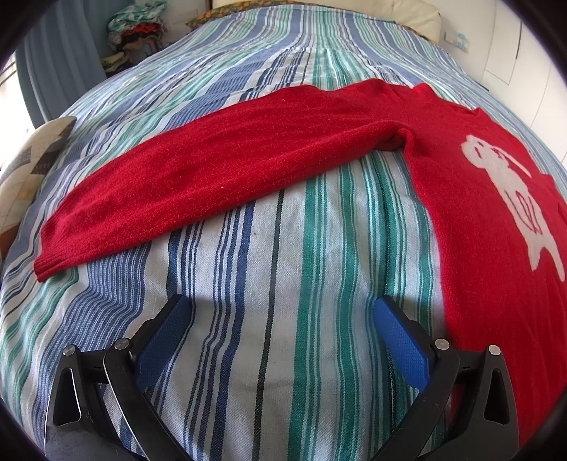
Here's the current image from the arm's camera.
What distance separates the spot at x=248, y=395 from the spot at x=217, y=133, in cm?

Estimated: 16.3 cm.

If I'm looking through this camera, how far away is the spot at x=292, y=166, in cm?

12.0 cm or so.

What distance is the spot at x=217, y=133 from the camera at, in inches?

Close to 5.7 in.

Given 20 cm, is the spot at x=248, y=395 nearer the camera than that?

yes

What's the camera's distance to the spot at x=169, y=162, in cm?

I'd estimate 13.0 cm.

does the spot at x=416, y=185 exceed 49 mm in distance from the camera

yes

